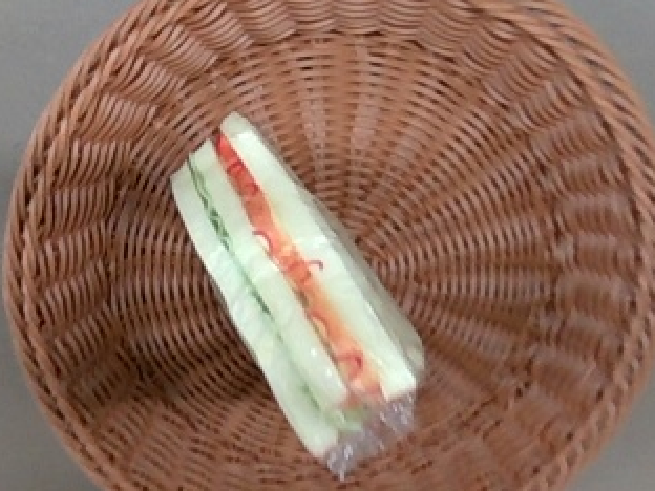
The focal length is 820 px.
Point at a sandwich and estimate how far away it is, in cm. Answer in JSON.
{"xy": [292, 294], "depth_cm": 31.4}
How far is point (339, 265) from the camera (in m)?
0.314
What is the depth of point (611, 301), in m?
0.372
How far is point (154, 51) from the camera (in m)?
0.333
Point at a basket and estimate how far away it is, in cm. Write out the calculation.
Pixel: (513, 219)
Edges: (62, 438), (618, 68)
Apparent span = √((618 − 62)² + (438 − 68)²) = 668 px
Physical span ≈ 29.0 cm
Distance = focal length × physical span / apparent span = 820 × 29.0 / 668 = 35.6 cm
